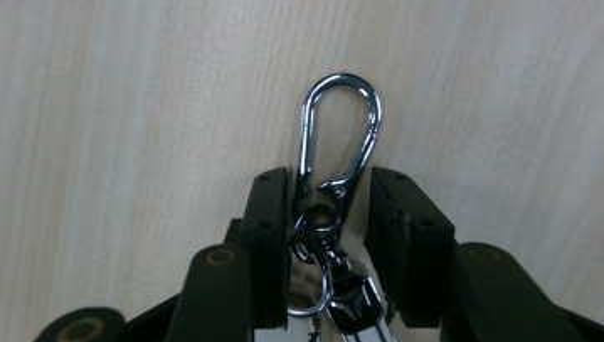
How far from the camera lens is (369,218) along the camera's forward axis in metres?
0.102

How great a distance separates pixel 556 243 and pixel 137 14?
141 millimetres

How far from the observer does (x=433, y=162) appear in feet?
0.354

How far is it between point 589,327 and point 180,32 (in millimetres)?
113

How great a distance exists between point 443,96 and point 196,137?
73 millimetres

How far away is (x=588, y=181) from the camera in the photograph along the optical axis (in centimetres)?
10.8

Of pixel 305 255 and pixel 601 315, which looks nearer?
pixel 305 255

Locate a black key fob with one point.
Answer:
(354,293)

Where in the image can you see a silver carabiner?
(340, 135)

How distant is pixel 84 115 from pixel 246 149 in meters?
0.049

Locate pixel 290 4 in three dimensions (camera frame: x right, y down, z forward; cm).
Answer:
(-0.3, -4.6, 10.0)

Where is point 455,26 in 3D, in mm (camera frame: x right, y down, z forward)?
(42, -40, 100)

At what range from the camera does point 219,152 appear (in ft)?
0.357

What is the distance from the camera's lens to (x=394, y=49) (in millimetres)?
102

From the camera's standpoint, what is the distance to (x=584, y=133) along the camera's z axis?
0.345 feet

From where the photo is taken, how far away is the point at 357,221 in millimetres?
112

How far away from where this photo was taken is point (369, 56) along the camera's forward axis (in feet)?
0.336
